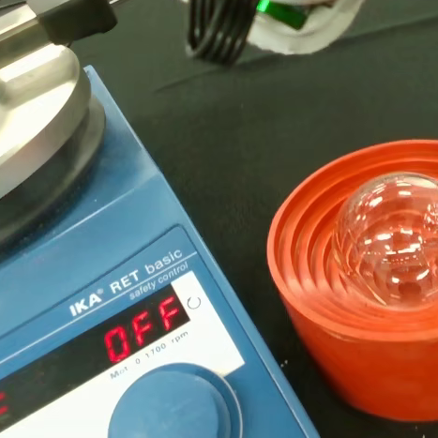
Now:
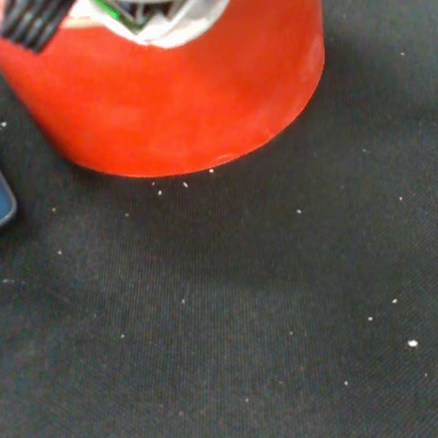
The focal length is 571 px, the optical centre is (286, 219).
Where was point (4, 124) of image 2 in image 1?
[286, 362]
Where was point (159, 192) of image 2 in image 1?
[423, 437]
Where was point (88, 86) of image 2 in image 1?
[387, 369]
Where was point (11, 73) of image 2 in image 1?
[323, 352]
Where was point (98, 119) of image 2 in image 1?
[386, 387]
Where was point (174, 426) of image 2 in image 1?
out of view
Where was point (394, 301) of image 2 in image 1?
out of view
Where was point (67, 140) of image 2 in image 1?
[352, 392]
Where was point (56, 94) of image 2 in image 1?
[359, 370]
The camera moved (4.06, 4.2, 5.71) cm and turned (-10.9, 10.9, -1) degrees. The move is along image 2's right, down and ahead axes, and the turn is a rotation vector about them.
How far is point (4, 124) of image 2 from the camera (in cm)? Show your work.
Same point in image 1: (286, 362)
Lens distortion: small
With the camera's turn undone = (286, 362) rotated by (10.9, -10.9, 1) degrees = (176, 251)
Parallax in x = 176 - 4 = 172 px
Pixels from centre = 176 - 286 = -110 px
Depth = (focal length * move right - pixels from centre * move ahead) / parallax = (571 * 4.06 - (-110) * 5.71) / 172 = (2318.26 - (-628.1)) / 172 = 2946.36 / 172 = 17.1 cm
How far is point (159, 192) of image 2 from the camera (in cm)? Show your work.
Same point in image 1: (423, 437)
Lens distortion: small
With the camera's turn undone = (423, 437) rotated by (10.9, -10.9, 1) degrees = (305, 317)
Parallax in x = 305 - 159 = 146 px
Pixels from centre = 305 - 286 = 19 px
Depth = (focal length * move right - pixels from centre * move ahead) / parallax = (571 * 4.06 - 19 * 5.71) / 146 = (2318.26 - 108.49) / 146 = 2209.77 / 146 = 15.1 cm
